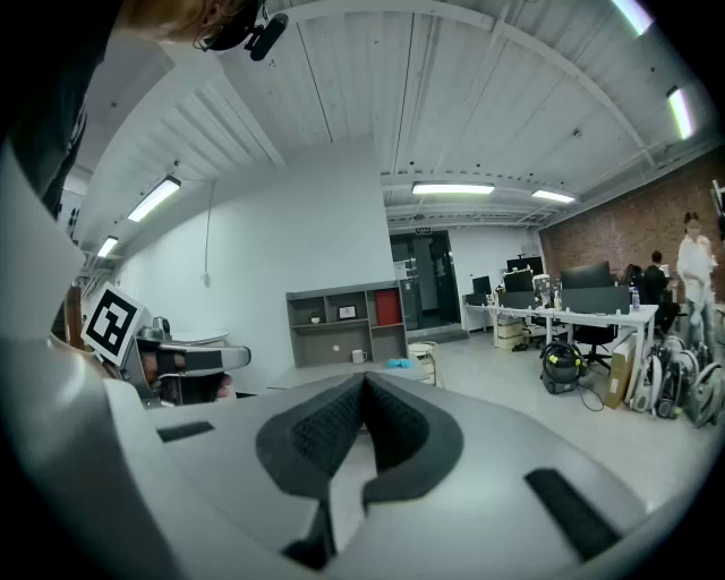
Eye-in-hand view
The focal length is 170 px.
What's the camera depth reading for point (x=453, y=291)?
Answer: 4.13 meters.
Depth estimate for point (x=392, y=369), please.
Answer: 1.09 meters.
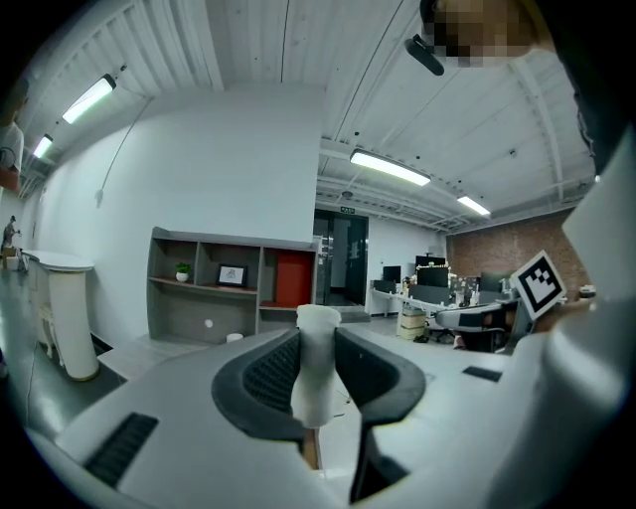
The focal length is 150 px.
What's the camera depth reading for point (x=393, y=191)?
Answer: 2.81 meters.
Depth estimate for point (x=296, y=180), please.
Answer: 0.88 meters.
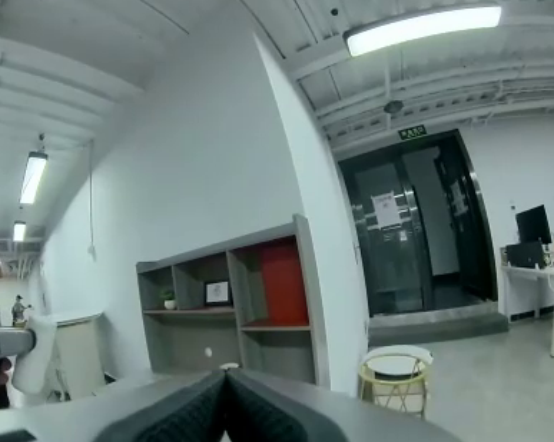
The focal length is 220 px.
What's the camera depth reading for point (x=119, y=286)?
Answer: 1.29 meters.
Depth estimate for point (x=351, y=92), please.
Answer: 2.41 meters.
